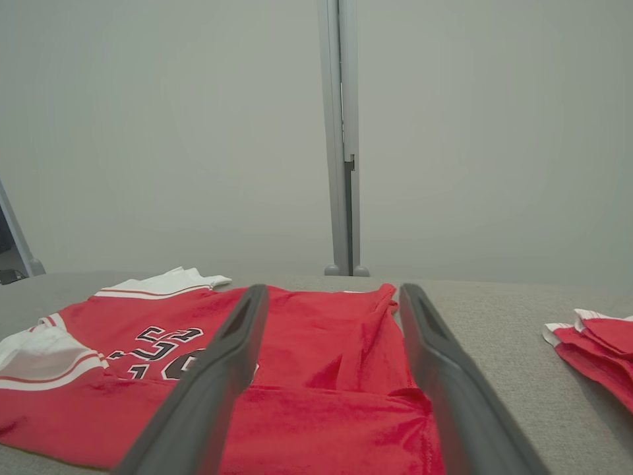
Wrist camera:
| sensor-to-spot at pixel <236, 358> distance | 8 cm |
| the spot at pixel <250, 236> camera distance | 82 cm |
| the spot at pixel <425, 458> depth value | 17 cm |
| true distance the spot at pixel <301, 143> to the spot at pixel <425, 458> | 65 cm |
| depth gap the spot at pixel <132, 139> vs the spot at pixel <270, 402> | 59 cm |
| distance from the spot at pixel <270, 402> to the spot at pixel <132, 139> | 80 cm |
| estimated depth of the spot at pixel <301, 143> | 72 cm |
